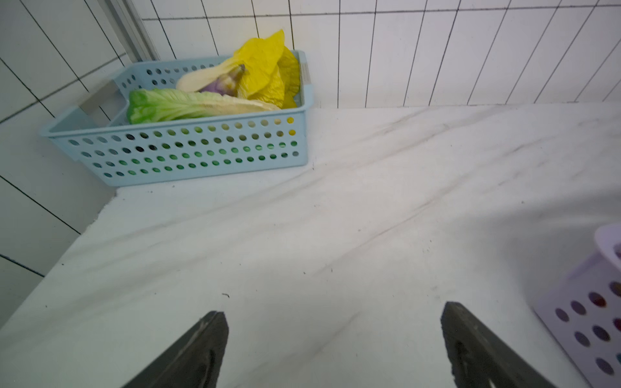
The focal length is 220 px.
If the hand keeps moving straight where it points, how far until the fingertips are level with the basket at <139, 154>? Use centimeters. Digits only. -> 18
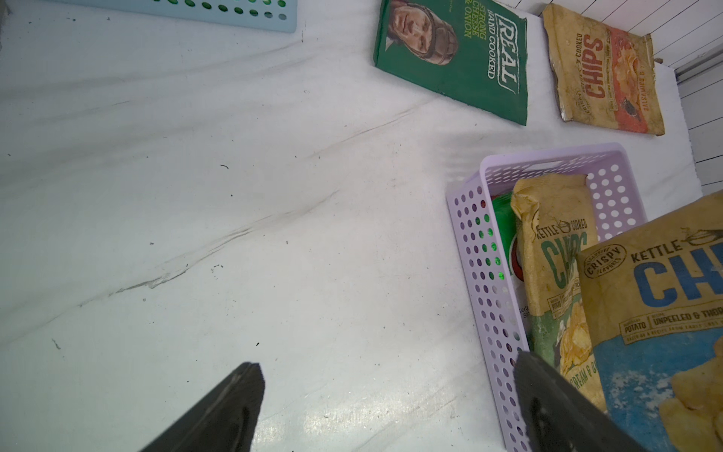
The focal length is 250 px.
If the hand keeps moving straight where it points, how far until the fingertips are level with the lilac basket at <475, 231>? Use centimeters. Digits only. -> 20
